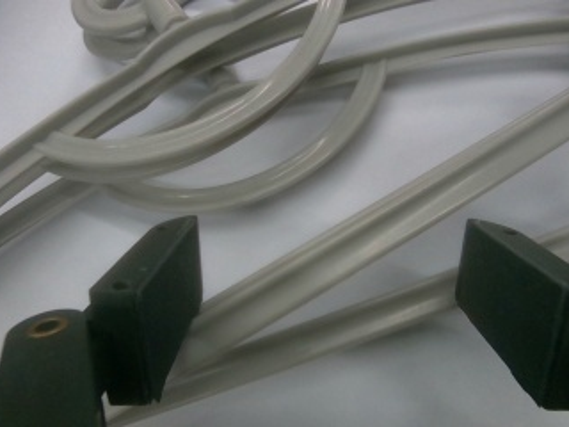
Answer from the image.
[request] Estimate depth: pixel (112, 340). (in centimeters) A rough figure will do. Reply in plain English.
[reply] The camera sees pixel (112, 340) at a depth of 7 centimeters.
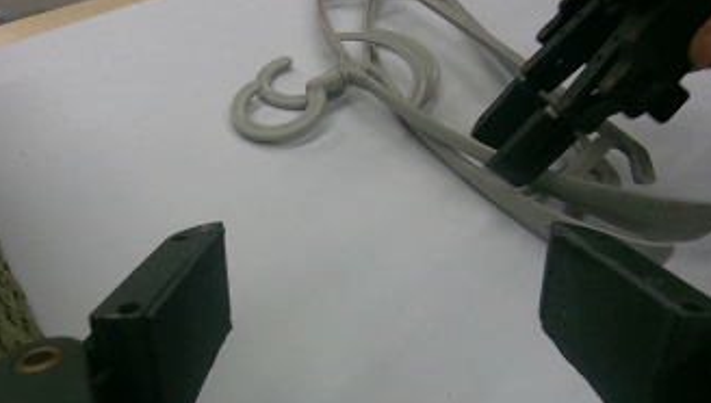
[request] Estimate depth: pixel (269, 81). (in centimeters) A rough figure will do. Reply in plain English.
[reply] The camera sees pixel (269, 81) at a depth of 35 centimeters.
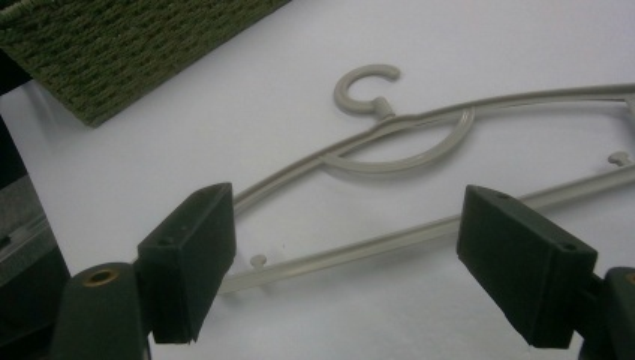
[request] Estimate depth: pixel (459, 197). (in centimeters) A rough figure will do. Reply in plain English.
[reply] The camera sees pixel (459, 197) at a depth of 22 centimeters.
